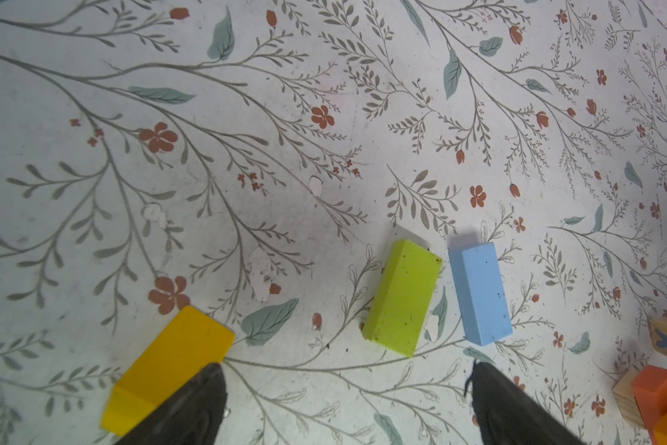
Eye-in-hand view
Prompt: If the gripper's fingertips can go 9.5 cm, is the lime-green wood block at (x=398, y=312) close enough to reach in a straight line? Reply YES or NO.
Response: YES

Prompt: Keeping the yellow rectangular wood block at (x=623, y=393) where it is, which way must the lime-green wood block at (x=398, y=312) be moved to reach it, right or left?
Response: right

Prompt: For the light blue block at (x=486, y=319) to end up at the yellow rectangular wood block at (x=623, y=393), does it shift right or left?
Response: right

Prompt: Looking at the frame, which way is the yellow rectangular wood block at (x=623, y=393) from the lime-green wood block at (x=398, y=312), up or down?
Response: down

